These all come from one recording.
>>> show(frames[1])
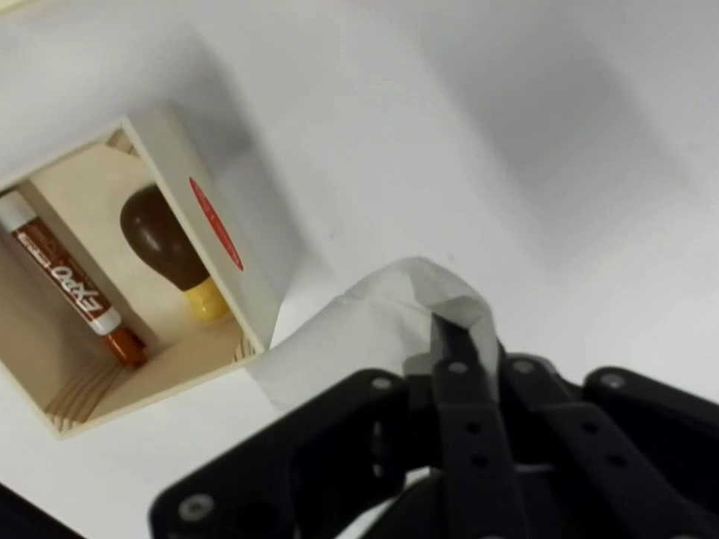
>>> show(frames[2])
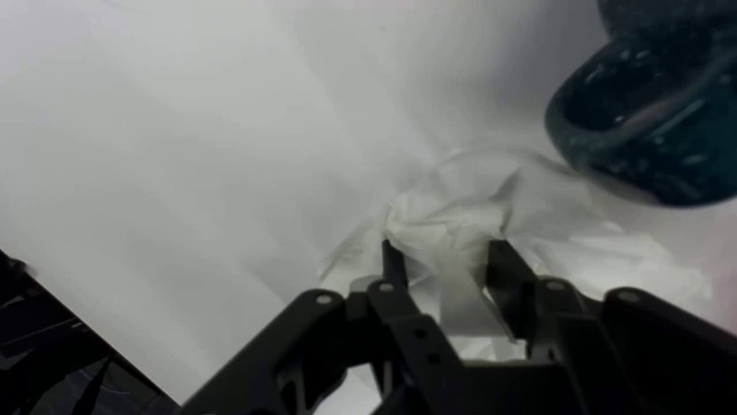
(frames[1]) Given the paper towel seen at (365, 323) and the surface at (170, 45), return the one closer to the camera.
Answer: The paper towel seen at (365, 323).
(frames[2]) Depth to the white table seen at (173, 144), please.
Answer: Approximately 181 millimetres.
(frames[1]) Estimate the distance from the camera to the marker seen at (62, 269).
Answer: Looks like 316 millimetres.
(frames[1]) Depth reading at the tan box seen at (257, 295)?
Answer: 306 millimetres.
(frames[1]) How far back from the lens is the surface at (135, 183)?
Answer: 310 millimetres or so.
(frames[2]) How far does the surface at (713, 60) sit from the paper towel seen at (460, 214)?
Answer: Close to 92 millimetres.
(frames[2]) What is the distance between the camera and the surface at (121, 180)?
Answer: I'd say 190 millimetres.
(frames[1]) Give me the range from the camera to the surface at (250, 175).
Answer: Its depth is about 311 millimetres.
